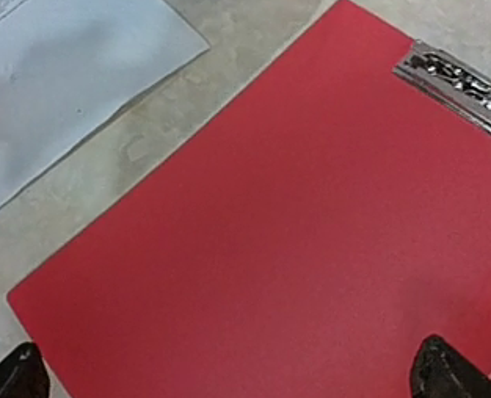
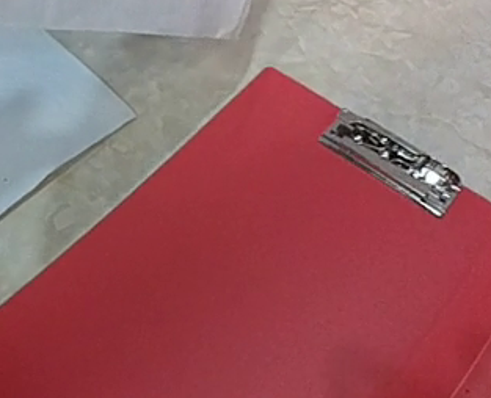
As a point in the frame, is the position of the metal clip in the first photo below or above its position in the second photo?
above

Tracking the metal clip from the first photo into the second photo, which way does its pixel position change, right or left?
left

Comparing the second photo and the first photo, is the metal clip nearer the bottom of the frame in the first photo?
no

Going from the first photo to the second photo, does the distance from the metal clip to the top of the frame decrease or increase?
increase

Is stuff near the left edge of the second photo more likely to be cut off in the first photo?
no

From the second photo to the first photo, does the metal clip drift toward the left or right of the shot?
right

